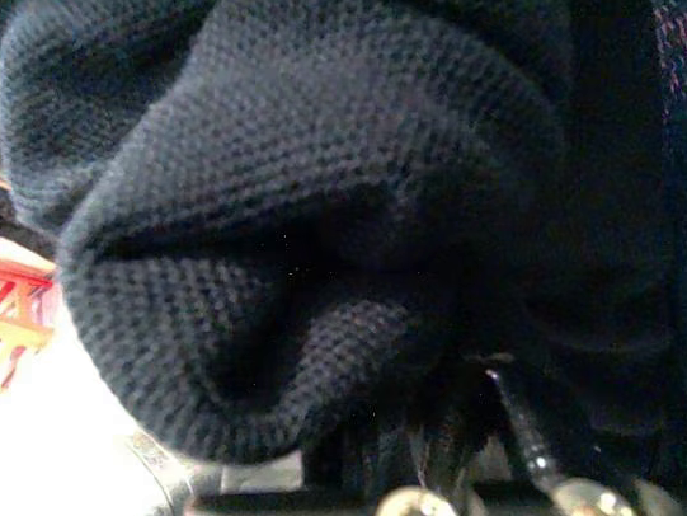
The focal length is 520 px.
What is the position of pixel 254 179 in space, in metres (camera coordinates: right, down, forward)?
(-0.008, -0.007, 0.048)

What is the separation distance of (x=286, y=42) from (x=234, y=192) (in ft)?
0.051

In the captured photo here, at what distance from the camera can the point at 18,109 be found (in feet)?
0.186

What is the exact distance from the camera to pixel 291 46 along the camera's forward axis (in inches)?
1.93

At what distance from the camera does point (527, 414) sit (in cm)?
5.9

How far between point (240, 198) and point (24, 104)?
3.0 centimetres

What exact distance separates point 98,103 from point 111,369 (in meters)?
0.029

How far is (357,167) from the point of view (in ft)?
0.156

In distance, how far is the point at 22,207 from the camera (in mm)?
61

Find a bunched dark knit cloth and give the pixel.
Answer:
[286, 192]

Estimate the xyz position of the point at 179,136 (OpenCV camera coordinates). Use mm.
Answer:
(-16, -12, 48)

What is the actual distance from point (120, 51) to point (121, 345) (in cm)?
3.0

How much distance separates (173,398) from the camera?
0.168ft

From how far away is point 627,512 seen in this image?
5.6cm

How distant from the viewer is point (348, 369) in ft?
0.176
